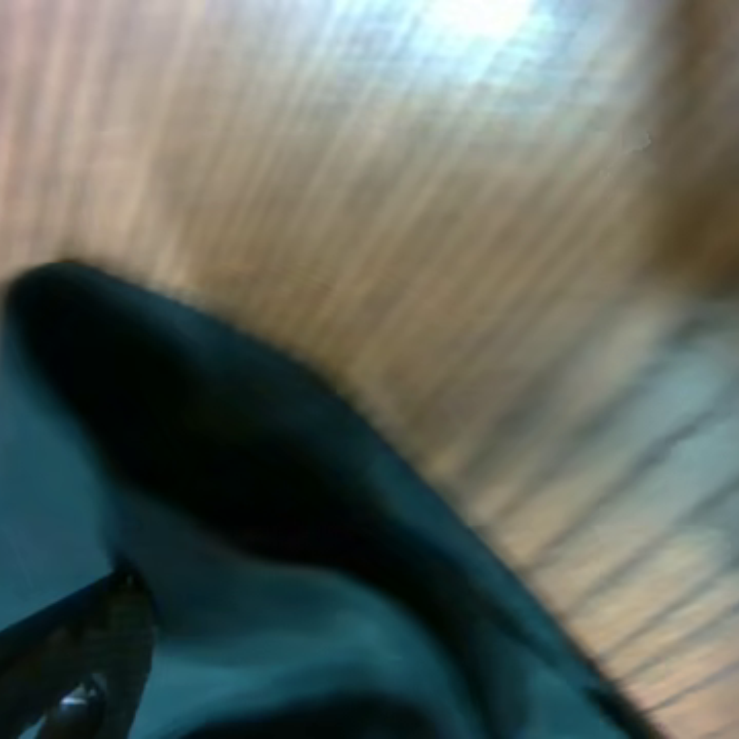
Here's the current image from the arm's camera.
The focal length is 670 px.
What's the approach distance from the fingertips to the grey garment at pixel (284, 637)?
~0.024 meters.
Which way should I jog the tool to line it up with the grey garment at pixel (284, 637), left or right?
Left.
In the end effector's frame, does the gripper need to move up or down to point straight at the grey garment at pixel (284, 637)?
Down.
